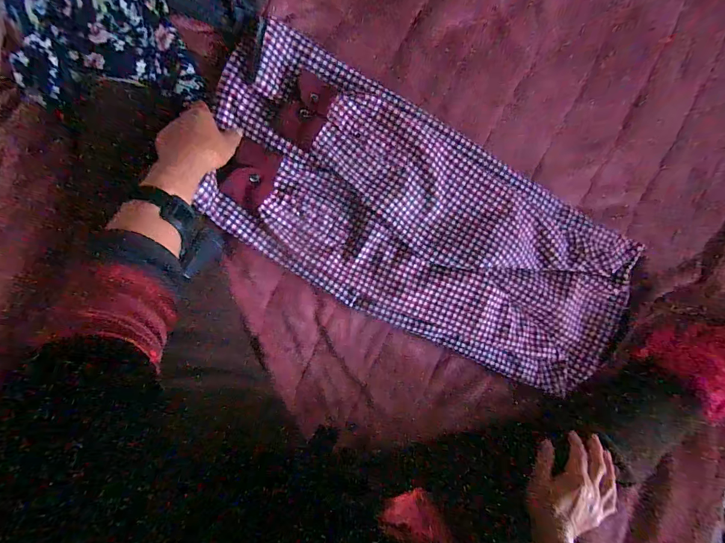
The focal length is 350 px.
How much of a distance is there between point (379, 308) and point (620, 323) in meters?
0.42

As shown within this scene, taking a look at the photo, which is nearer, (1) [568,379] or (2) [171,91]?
(2) [171,91]

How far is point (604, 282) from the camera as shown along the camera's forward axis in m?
0.58

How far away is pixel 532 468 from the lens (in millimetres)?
497

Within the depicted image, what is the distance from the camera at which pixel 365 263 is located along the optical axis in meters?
0.53

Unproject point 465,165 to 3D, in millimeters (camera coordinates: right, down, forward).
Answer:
(160, -163, 540)

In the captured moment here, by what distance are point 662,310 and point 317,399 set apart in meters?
0.65

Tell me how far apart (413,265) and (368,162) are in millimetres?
169

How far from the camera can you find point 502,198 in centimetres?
54.9

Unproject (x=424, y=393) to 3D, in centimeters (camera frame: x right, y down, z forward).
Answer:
(10.3, 20.4, 57.6)

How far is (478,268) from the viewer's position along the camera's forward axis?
0.53 m

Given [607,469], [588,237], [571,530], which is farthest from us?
[588,237]

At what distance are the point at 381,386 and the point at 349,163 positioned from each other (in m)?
0.36

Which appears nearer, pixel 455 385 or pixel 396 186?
pixel 396 186

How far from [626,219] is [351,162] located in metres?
0.48

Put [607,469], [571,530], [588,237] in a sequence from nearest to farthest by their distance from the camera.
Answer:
[571,530] < [607,469] < [588,237]

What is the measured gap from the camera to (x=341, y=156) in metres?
0.51

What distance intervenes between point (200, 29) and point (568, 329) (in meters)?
0.72

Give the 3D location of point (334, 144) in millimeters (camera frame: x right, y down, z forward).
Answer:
(-41, -187, 513)

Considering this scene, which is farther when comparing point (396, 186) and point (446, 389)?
point (446, 389)

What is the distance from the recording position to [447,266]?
531 millimetres

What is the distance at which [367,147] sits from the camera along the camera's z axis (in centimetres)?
51.9

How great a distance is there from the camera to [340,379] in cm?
56.7
